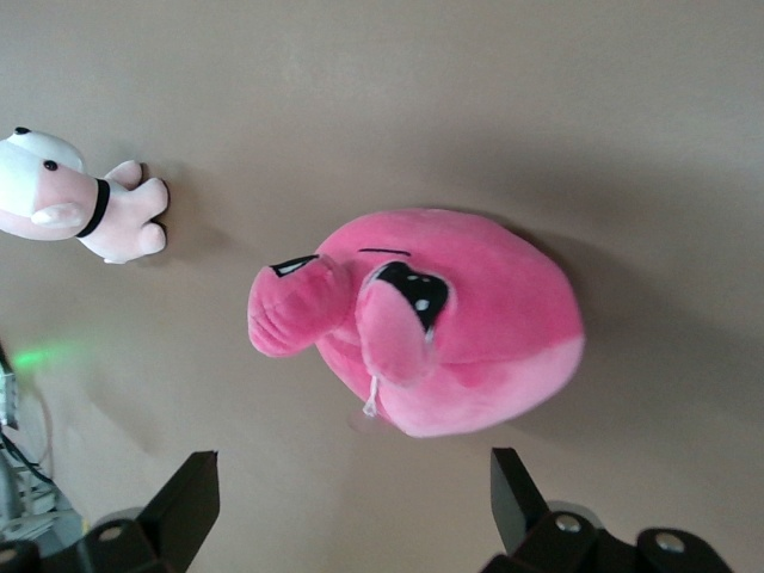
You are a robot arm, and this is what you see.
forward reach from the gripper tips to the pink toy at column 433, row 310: 5.9 cm
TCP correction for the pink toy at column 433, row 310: right 3.4 cm, then up 4.2 cm
